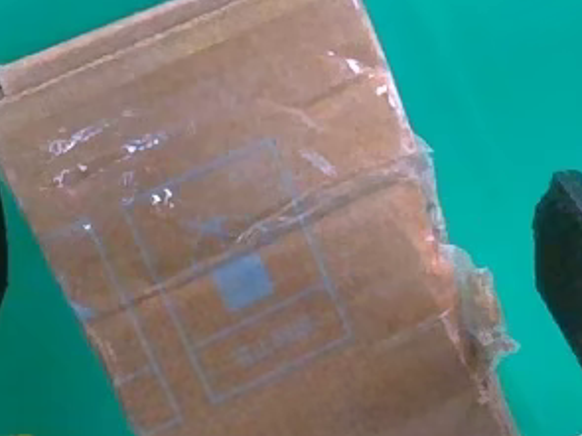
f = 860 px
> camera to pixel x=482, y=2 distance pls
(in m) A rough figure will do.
0.36
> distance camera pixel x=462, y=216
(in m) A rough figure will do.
0.39
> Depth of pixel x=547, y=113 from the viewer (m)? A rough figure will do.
0.39
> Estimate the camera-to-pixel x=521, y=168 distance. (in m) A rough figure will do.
0.39
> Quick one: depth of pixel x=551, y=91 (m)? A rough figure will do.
0.38
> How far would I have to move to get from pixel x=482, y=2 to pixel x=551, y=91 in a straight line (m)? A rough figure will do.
0.05
